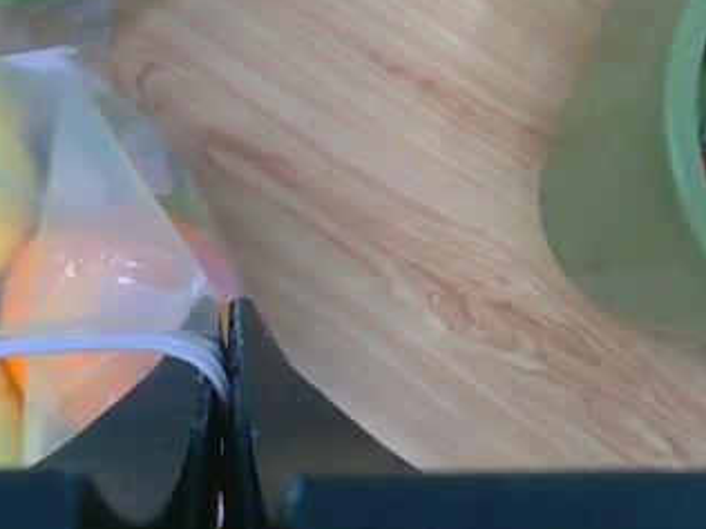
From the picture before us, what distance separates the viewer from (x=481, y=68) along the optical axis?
1.374 ft

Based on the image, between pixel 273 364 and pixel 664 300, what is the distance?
239mm

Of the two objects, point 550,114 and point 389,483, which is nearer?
point 389,483

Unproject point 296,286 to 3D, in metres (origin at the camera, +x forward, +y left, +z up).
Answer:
(0.398, 0.027, -0.010)

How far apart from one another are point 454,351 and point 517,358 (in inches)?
1.14

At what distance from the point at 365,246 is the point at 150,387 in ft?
0.996

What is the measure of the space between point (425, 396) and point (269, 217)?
0.107 meters

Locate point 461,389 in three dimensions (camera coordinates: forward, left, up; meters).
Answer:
(0.407, -0.048, -0.056)

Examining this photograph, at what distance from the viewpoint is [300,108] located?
40.4 cm

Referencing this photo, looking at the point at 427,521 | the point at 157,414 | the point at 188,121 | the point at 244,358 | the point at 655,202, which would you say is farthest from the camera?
the point at 188,121

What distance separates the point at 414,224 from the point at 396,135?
43 millimetres

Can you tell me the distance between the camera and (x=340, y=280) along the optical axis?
0.401 meters

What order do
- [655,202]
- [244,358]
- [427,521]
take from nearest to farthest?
1. [427,521]
2. [244,358]
3. [655,202]

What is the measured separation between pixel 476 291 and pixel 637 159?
13.8 centimetres

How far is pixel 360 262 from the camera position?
40.3cm

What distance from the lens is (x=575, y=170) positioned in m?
0.357

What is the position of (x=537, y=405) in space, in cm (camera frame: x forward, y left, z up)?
(41.2, -8.2, -6.3)

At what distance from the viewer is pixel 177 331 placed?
0.126 meters

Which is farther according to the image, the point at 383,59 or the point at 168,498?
the point at 383,59

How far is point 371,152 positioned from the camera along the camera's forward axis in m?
0.408

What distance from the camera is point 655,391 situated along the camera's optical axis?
42.1 cm

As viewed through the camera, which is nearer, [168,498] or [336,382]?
[168,498]

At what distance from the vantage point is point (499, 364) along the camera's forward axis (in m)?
0.410
